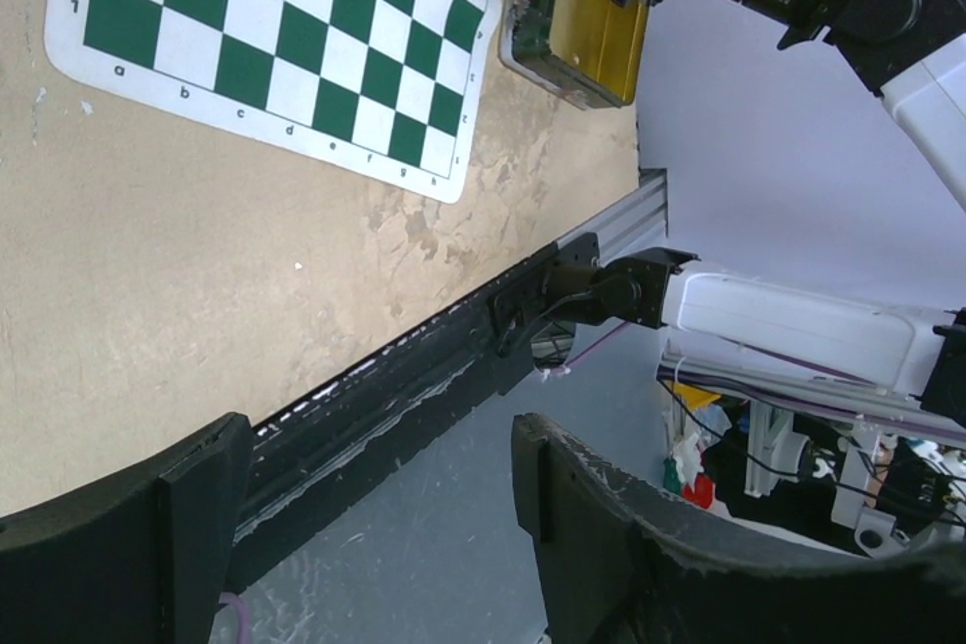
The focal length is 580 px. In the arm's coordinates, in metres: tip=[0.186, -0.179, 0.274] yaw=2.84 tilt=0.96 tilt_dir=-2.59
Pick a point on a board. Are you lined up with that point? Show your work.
Board: pixel (341, 79)
Going straight down, the gripper lands at: (92, 313)
Error right in the image ≈ 0.176 m
Error up in the image ≈ 0.159 m
Image right, in the arm's axes = (cos(yaw), sin(yaw)) = (cos(2.84), sin(2.84)) = (-0.955, 0.297)
Image up, in the arm's axes = (-sin(yaw), cos(yaw)) = (-0.297, -0.955)
Move = error right * image right + error up * image up = 0.176 * (-0.955, 0.297) + 0.159 * (-0.297, -0.955) = (-0.215, -0.100) m
Goal = tip + move = (0.186, -0.179) + (-0.215, -0.100) = (-0.029, -0.279) m
Distance to move = sqrt((-0.215)^2 + (-0.100)^2) = 0.237 m
Lined up (within 0.02 m)? 0.237 >= 0.02, so no
